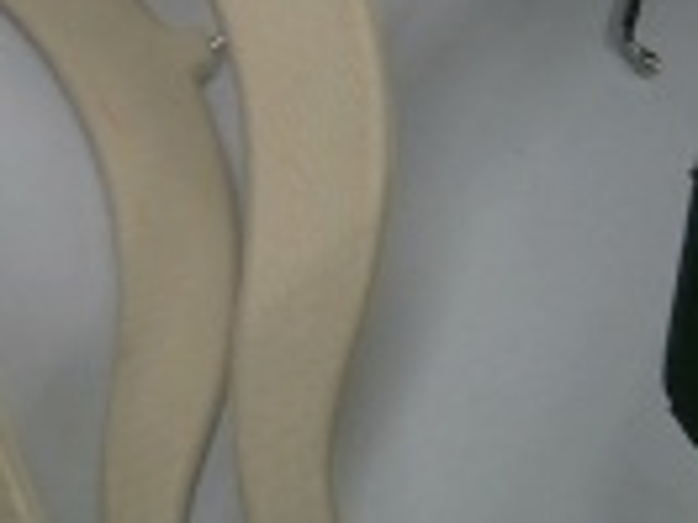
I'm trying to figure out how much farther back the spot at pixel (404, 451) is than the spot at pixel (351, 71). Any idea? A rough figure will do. ~1 inch.
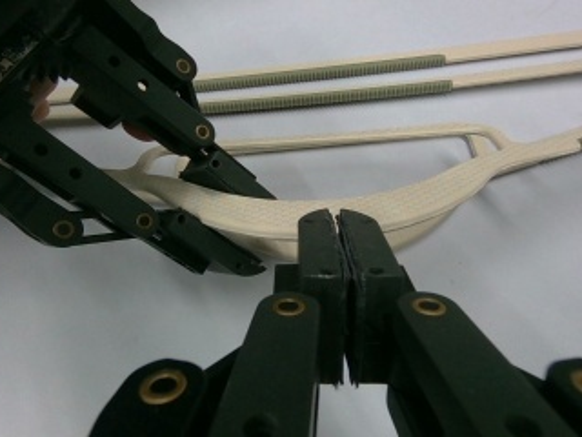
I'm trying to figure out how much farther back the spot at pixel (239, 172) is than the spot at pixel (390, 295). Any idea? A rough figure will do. ~3 inches.
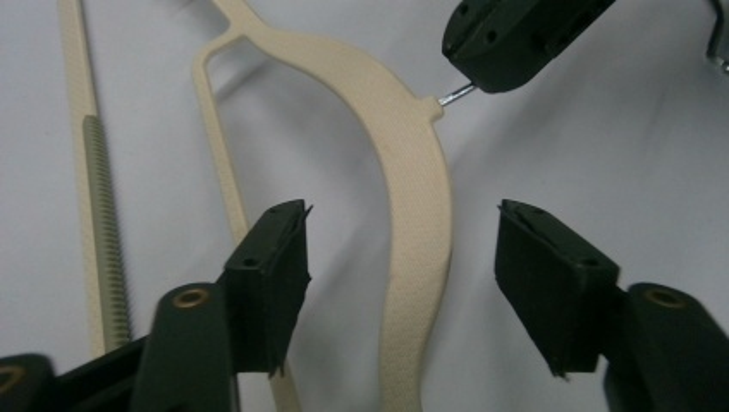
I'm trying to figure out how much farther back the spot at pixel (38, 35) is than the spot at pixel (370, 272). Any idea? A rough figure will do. ~2 inches.
